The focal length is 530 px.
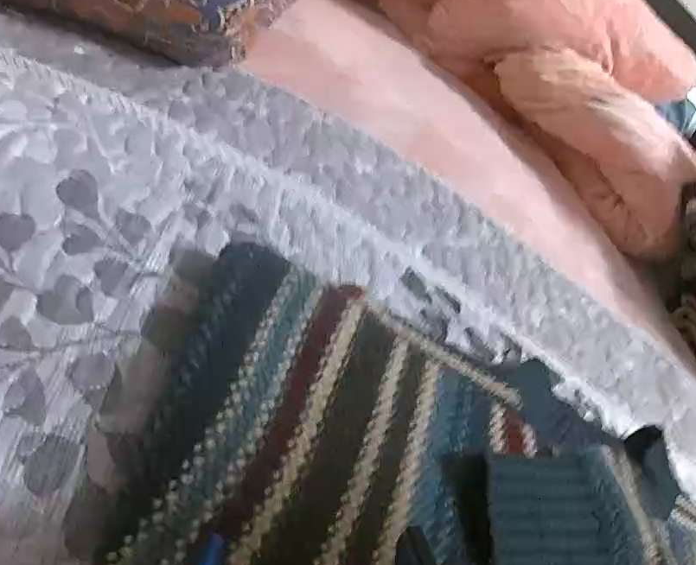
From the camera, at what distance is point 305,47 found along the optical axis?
53.6cm

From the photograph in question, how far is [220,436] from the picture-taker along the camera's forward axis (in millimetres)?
157

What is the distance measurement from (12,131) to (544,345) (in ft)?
1.184

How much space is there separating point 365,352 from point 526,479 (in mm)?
89

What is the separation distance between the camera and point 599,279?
0.547m

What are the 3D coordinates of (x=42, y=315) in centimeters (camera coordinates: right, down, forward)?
(-11.2, 0.8, 17.2)

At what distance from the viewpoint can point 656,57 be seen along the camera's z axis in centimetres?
80.2

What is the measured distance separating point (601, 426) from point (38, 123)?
0.402 m

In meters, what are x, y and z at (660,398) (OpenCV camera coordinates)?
(0.302, 0.094, 0.438)

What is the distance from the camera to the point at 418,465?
193mm

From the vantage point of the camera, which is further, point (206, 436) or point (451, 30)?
point (451, 30)

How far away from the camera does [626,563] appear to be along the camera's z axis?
189mm

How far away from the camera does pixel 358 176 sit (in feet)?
1.197

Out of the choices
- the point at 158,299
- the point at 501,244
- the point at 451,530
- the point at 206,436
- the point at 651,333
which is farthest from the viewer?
the point at 651,333

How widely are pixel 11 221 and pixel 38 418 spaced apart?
0.313ft

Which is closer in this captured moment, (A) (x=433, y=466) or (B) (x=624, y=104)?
(A) (x=433, y=466)

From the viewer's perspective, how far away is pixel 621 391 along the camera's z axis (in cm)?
39.6

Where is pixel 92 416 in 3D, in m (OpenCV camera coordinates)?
(-0.085, 0.042, 0.157)

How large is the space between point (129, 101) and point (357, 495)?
0.258 m

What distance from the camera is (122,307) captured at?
0.194 meters

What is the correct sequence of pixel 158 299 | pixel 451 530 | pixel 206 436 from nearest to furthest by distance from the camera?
pixel 206 436 → pixel 451 530 → pixel 158 299

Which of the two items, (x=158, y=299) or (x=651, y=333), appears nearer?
(x=158, y=299)

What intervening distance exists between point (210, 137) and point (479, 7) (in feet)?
2.048
